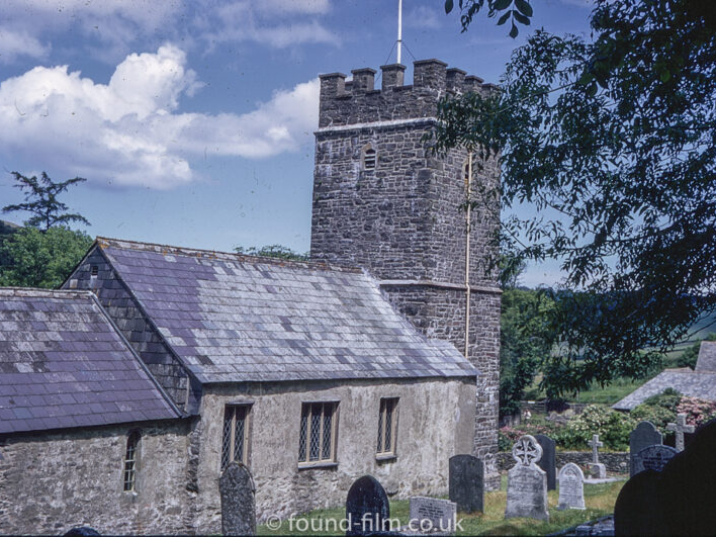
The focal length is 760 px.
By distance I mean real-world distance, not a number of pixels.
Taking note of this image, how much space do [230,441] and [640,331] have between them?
357 inches

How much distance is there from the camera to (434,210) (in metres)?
24.3

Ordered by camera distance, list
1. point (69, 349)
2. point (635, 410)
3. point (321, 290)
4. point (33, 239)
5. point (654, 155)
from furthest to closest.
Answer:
point (33, 239) > point (635, 410) > point (321, 290) > point (69, 349) > point (654, 155)

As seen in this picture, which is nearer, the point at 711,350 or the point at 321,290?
the point at 321,290

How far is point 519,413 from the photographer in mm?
48312

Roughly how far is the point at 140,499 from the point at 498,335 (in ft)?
47.3

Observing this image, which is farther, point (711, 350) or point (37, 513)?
point (711, 350)

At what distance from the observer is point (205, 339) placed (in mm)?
17518

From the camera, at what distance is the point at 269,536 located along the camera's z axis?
14.8 m

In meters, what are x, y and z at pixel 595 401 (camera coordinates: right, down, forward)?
(17.04, 9.59, 54.47)

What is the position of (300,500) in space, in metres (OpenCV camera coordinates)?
(-1.35, 5.46, 17.95)

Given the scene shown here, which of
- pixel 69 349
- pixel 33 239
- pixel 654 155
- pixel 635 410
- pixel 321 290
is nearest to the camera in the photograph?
pixel 654 155

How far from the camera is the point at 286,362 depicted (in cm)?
1830

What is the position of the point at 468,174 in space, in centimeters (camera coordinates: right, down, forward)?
(376, -319, 2578)

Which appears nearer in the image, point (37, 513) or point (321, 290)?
point (37, 513)

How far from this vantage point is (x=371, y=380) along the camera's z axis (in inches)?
781

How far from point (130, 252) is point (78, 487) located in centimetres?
635

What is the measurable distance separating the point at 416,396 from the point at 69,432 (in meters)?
9.88

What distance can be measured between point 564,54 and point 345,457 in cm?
1098

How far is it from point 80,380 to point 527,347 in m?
41.7

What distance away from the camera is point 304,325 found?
66.9 feet

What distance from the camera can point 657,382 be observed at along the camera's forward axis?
128ft

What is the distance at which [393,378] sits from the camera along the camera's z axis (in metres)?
20.4
